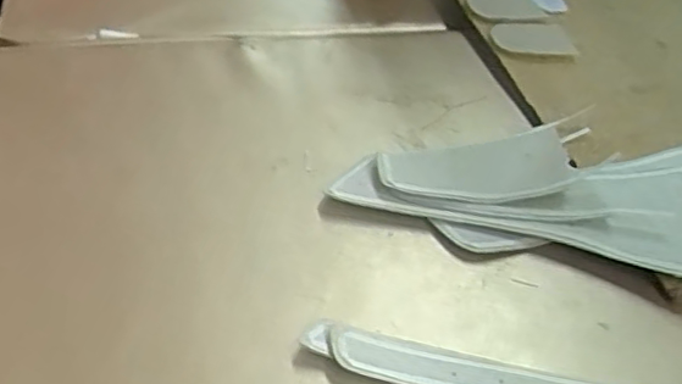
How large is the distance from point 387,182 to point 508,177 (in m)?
0.054

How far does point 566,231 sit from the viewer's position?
12.07 inches

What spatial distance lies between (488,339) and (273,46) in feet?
0.719

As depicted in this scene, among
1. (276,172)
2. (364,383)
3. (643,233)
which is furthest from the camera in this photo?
(276,172)

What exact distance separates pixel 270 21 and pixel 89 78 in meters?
0.116

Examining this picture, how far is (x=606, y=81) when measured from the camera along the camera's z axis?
15.52 inches

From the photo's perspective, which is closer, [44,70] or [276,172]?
[276,172]

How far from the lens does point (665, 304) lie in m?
0.296

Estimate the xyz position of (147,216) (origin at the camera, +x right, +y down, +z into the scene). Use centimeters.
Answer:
(-8.4, 1.1, 31.0)

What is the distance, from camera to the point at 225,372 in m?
0.255

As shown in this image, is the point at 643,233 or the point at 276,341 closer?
the point at 276,341

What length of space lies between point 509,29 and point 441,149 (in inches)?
4.49

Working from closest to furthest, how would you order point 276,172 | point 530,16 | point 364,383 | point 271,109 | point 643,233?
point 364,383 → point 643,233 → point 276,172 → point 271,109 → point 530,16

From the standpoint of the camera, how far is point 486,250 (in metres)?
0.305

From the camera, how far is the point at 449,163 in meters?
0.333

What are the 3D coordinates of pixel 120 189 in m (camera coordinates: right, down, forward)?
(-0.100, -0.001, 0.323)

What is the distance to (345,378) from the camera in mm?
255

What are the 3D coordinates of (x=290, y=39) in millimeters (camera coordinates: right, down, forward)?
(-29, -90, 422)

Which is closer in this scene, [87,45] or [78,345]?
[78,345]

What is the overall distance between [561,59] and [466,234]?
0.149m

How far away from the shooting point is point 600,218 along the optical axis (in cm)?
30.6

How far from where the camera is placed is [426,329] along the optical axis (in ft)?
0.900
